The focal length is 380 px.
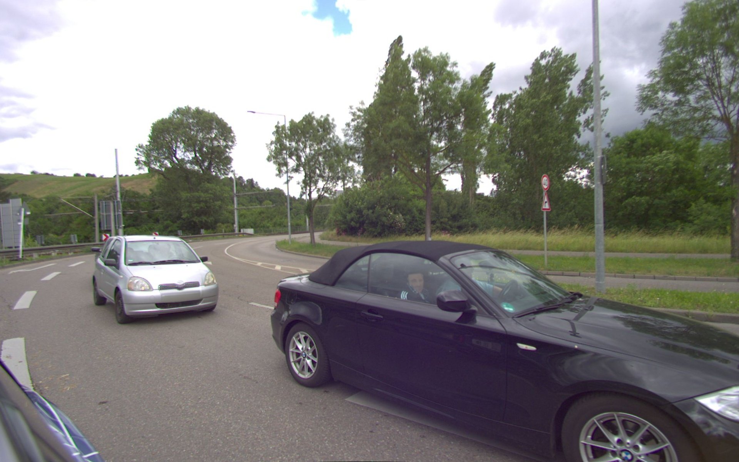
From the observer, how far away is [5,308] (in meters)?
8.42

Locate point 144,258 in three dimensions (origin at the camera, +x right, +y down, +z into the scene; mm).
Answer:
(-5147, 646, 9001)

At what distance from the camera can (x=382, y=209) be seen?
33.7m

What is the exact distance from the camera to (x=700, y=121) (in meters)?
15.0

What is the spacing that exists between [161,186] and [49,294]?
2583 inches

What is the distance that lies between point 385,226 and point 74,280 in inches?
931

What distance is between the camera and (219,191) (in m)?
75.6

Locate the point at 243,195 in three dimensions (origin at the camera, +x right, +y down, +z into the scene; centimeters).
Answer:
(-2011, -564, 6434)

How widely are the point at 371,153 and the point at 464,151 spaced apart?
450 cm

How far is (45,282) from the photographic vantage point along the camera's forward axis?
1305 cm

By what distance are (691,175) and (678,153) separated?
2.34 meters

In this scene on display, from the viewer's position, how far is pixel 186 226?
241 feet

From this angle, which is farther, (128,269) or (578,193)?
(578,193)

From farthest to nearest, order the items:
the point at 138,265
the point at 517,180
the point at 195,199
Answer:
the point at 195,199 → the point at 517,180 → the point at 138,265

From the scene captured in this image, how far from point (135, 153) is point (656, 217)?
78870mm

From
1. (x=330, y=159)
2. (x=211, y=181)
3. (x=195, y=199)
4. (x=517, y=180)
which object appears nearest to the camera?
(x=330, y=159)

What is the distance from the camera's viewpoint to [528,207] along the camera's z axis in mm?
41125

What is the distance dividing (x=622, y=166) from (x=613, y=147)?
6.02 m

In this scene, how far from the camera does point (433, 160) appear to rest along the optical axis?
21.8 m

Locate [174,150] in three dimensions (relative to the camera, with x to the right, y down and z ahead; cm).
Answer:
(-3424, -1384, 6935)

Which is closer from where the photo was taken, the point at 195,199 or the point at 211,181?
the point at 195,199

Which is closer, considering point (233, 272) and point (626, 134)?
point (233, 272)

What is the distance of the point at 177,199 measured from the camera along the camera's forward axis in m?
71.5
